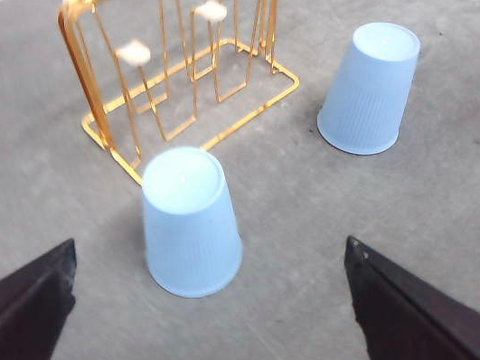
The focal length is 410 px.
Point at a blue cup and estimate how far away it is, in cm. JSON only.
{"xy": [363, 108], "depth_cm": 38.4}
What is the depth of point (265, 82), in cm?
49.8
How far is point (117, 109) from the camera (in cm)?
47.9
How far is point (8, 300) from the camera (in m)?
0.088
